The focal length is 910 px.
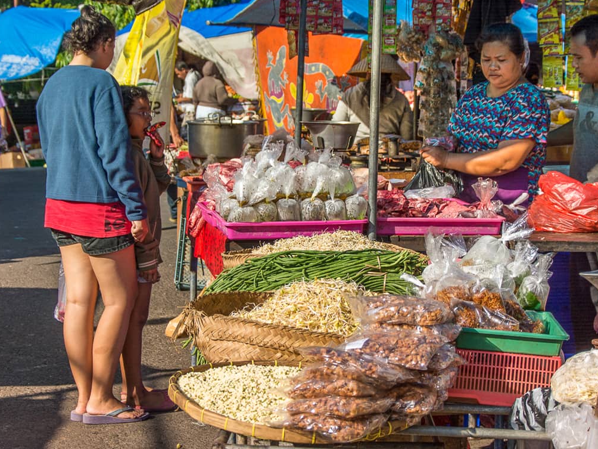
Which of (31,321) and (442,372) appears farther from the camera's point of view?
(31,321)

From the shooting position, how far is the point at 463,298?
3.30 metres

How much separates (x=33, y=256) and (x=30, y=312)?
2508 mm

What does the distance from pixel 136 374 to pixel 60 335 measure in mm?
1903

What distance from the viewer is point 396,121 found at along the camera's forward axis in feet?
30.1

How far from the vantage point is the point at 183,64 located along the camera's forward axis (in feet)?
60.6

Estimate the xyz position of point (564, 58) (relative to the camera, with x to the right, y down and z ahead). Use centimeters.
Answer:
(213, -132, 728)

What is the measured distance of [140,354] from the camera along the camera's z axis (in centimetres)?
522

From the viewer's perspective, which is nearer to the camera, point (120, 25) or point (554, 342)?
point (554, 342)

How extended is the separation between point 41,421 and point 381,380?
2938mm

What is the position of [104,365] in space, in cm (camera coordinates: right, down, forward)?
(-100, 72, 471)

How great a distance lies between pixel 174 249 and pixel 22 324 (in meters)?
3.13

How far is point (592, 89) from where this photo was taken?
4.89 metres

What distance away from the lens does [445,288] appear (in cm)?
335

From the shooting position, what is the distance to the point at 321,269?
395 cm

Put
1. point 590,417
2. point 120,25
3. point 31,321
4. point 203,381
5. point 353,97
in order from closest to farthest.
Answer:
1. point 590,417
2. point 203,381
3. point 31,321
4. point 353,97
5. point 120,25

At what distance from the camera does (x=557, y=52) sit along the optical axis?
7.27 metres

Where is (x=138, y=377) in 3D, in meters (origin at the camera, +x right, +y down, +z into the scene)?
(-0.88, 0.84, 5.02)

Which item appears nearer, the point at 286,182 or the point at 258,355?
the point at 258,355

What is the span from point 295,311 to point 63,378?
9.03 ft

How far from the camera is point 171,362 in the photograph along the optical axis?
603 centimetres

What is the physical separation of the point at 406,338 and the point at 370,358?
0.17 m

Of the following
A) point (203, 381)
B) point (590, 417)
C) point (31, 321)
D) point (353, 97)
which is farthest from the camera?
point (353, 97)
